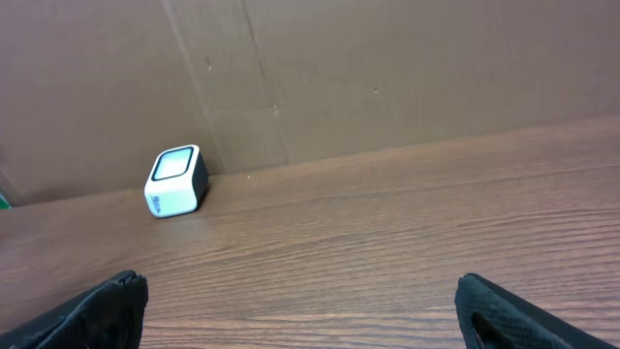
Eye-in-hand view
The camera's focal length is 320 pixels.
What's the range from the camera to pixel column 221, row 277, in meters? Looks like 0.387m.
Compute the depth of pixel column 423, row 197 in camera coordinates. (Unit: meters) Around 0.440m.
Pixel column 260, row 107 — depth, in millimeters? Somewhere near 613mm.
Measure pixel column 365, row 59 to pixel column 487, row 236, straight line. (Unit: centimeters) Just about 34.8cm.
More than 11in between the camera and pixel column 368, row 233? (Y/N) Y.
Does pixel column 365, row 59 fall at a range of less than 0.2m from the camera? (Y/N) N.
